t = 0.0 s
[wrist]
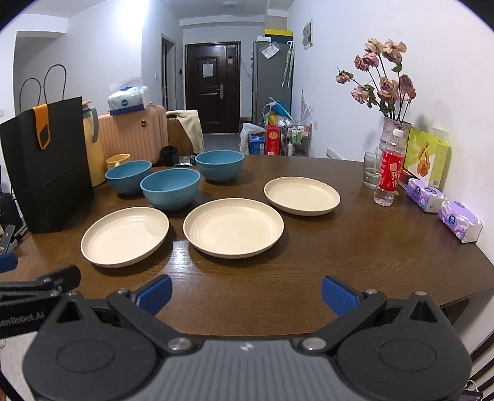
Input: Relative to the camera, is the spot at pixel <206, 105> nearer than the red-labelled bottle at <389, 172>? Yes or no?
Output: no
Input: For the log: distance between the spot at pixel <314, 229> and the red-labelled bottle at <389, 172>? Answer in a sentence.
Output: The red-labelled bottle at <389, 172> lies at a distance from the spot at pixel <314, 229> of about 1.0 ft.
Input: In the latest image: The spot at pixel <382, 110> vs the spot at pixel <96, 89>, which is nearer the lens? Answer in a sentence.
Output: Between the spot at pixel <96, 89> and the spot at pixel <382, 110>, the nearer to the camera turns out to be the spot at pixel <382, 110>.
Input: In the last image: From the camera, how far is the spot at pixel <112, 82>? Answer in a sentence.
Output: Measured from the camera, the spot at pixel <112, 82> is 7.5 ft away.
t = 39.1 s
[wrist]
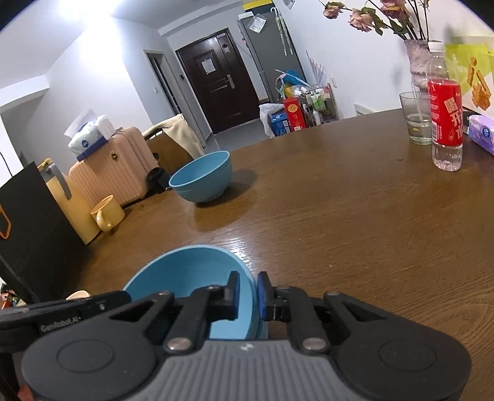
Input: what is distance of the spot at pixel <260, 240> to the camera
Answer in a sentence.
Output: In this image, the depth of the spot at pixel <260, 240> is roughly 1.1 ft.
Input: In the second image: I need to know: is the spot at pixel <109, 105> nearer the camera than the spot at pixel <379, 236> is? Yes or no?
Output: no
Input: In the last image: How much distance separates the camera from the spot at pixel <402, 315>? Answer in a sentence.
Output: By my estimate, the spot at pixel <402, 315> is 0.6 ft from the camera.
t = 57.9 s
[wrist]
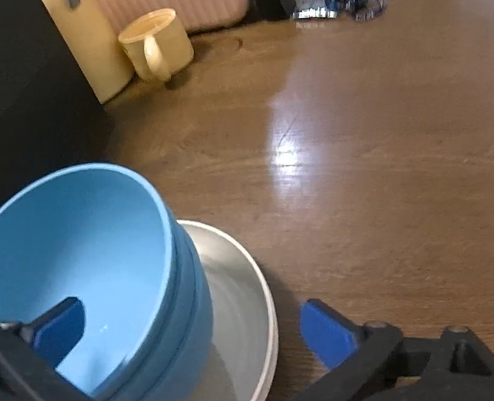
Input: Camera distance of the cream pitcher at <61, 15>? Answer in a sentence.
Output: The estimated depth of the cream pitcher at <61, 15> from the camera is 1.4 ft.
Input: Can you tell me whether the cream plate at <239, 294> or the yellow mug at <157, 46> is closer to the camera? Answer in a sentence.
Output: Of the cream plate at <239, 294> and the yellow mug at <157, 46>, the shallower in depth is the cream plate.
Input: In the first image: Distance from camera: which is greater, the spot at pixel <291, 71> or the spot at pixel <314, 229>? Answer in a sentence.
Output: Between the spot at pixel <291, 71> and the spot at pixel <314, 229>, the one lying at greater depth is the spot at pixel <291, 71>.
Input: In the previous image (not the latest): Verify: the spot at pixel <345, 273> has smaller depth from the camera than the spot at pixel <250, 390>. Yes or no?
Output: no
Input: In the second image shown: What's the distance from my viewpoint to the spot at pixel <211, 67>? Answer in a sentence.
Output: The distance between the lens and the spot at pixel <211, 67> is 13.3 ft.
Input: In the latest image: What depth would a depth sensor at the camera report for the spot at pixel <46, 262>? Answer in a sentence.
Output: The camera sees the spot at pixel <46, 262> at a depth of 0.7 ft.
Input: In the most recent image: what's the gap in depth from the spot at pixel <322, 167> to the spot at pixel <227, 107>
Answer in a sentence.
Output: The difference in camera distance, the spot at pixel <227, 107> minus the spot at pixel <322, 167>, is 0.3 ft.
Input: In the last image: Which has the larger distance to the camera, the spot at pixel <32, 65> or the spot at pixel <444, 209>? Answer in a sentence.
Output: Of the spot at pixel <32, 65> and the spot at pixel <444, 209>, the more distant from the viewpoint is the spot at pixel <32, 65>.
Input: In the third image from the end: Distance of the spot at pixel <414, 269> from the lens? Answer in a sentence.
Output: The distance from the camera to the spot at pixel <414, 269> is 1.2 ft.
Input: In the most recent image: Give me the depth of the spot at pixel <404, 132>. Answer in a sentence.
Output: The camera's distance to the spot at pixel <404, 132> comes out to 1.1 ft.
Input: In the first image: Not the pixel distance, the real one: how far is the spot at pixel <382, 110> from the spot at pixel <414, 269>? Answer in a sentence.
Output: In the real scene, the spot at pixel <382, 110> and the spot at pixel <414, 269> are separated by 2.3 ft, point to point.
